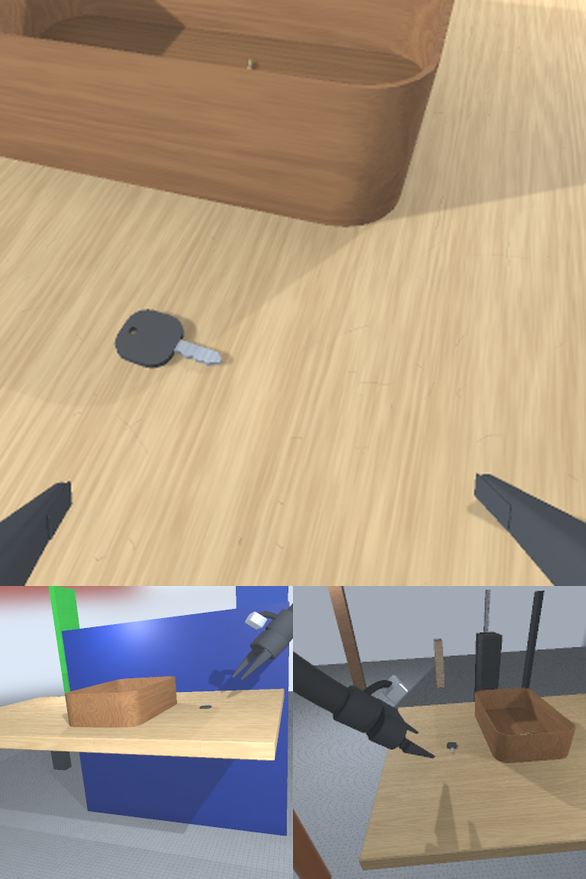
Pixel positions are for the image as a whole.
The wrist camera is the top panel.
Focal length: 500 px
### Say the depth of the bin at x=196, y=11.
38.2 cm

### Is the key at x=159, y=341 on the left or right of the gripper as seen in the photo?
left

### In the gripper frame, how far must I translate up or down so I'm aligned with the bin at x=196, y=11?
up by 22.7 cm

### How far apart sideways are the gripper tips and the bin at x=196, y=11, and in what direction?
left by 3.6 cm

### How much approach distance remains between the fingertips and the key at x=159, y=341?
10.3 cm

